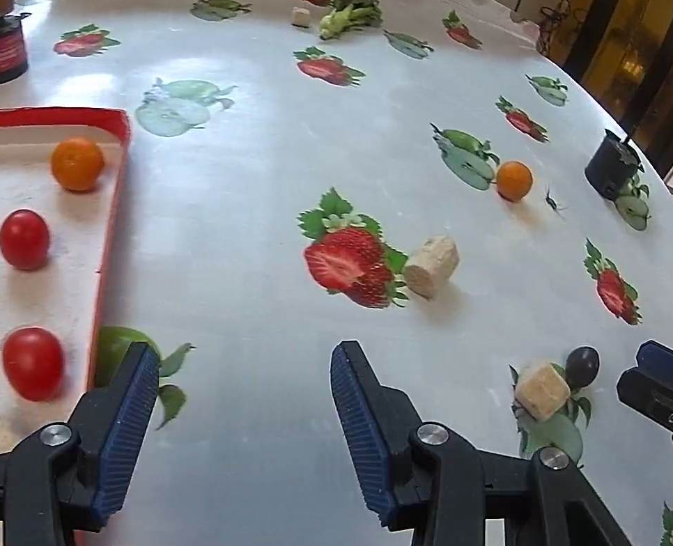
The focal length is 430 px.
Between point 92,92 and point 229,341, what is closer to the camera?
point 229,341

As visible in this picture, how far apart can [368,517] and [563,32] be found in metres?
1.728

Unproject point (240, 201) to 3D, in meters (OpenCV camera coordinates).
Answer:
(-0.062, -0.047, 0.274)

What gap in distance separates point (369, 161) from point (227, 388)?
0.718 feet

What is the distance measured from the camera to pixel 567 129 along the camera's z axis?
1.773 ft

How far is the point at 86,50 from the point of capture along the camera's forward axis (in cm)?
34.6

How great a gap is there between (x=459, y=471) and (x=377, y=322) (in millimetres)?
176

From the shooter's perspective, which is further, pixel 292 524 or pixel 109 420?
pixel 292 524

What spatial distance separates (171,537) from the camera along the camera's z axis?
149 mm

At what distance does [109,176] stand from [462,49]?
588mm

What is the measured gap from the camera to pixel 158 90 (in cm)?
32.8

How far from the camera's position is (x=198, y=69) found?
0.365 m

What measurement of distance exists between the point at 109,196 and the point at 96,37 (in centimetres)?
27.1

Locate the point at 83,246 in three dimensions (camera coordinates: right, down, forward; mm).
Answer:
(-145, -14, 216)

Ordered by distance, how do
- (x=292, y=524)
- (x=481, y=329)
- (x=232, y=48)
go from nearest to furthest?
(x=292, y=524) < (x=481, y=329) < (x=232, y=48)

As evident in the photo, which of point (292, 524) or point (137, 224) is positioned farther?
point (137, 224)

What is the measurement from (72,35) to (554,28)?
1614 millimetres

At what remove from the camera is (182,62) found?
0.367 meters

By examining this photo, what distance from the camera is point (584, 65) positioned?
49.37 inches

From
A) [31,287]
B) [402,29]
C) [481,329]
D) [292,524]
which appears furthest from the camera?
[402,29]

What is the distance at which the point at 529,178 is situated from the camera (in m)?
0.356

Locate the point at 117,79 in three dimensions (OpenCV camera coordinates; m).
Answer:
(-0.195, -0.179, 0.327)

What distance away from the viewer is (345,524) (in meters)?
0.177
